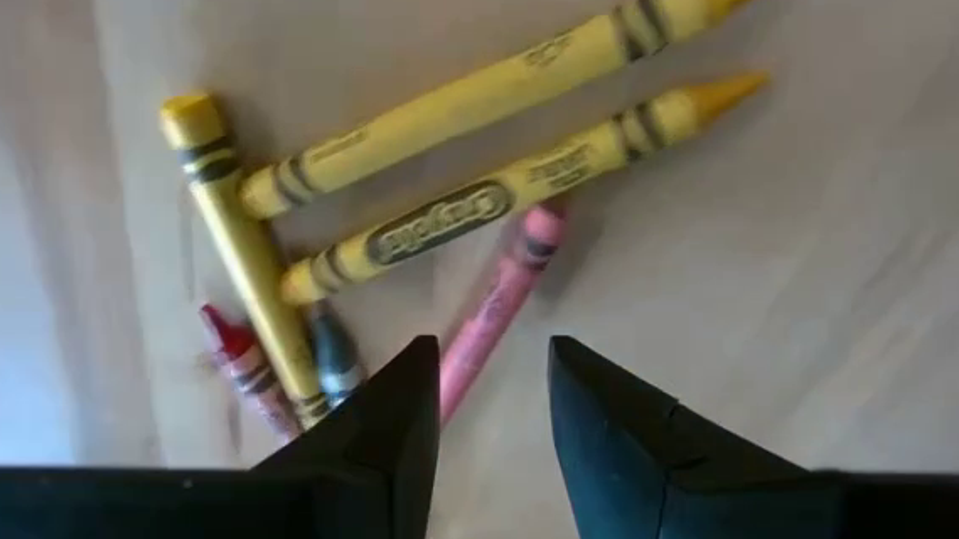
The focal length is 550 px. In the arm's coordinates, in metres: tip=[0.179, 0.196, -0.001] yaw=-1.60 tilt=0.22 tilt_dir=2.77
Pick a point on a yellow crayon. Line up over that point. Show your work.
Yellow crayon: pixel (666, 120)
Going straight down, the gripper lands at: (500, 336)
Error right in the picture ≈ 0.025 m
Error up in the picture ≈ 0.048 m
Picture right, in the arm's axes = (cos(yaw), sin(yaw)) = (cos(-1.60), sin(-1.60)) = (-0.029, -1.000)
Picture up, in the arm's axes = (-sin(yaw), cos(yaw)) = (1.000, -0.029)
Move = error right × picture right + error up × picture up = 0.025 × (-0.029, -1.000) + 0.048 × (1.000, -0.029) = (0.047, -0.026) m
Target = tip + move = (0.179, 0.196) + (0.047, -0.026) = (0.226, 0.170) m
Distance to move = √(0.047² + (-0.026)²) = 0.054 m
Lined up before the move (within 0.02 m)? 0.054 ≥ 0.02, so no
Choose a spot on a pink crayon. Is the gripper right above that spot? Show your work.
Pink crayon: pixel (523, 261)
Going straight down, the gripper lands at: (500, 336)
Error right in the picture ≈ 0.003 m
Error up in the picture ≈ 0.018 m
Picture right, in the arm's axes = (cos(yaw), sin(yaw)) = (cos(-1.60), sin(-1.60)) = (-0.029, -1.000)
Picture up, in the arm's axes = (-sin(yaw), cos(yaw)) = (1.000, -0.029)
Move = error right × picture right + error up × picture up = 0.003 × (-0.029, -1.000) + 0.018 × (1.000, -0.029) = (0.018, -0.004) m
Target = tip + move = (0.179, 0.196) + (0.018, -0.004) = (0.197, 0.192) m
Distance to move = √(0.018² + (-0.004)²) = 0.018 m
Lined up (within 0.02 m)? 0.018 < 0.02, so yes
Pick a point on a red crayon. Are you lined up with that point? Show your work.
Red crayon: pixel (238, 354)
Going straight down, the gripper lands at: (500, 336)
Error right in the picture ≈ -0.057 m
Error up in the picture ≈ -0.005 m
Picture right, in the arm's axes = (cos(yaw), sin(yaw)) = (cos(-1.60), sin(-1.60)) = (-0.029, -1.000)
Picture up, in the arm's axes = (-sin(yaw), cos(yaw)) = (1.000, -0.029)
Move = error right × picture right + error up × picture up = -0.057 × (-0.029, -1.000) + (-0.005) × (1.000, -0.029) = (-0.003, 0.057) m
Target = tip + move = (0.179, 0.196) + (-0.003, 0.057) = (0.176, 0.253) m
Distance to move = √((-0.003)² + 0.057²) = 0.057 m
Lined up (within 0.02 m)? 0.057 ≥ 0.02, so no
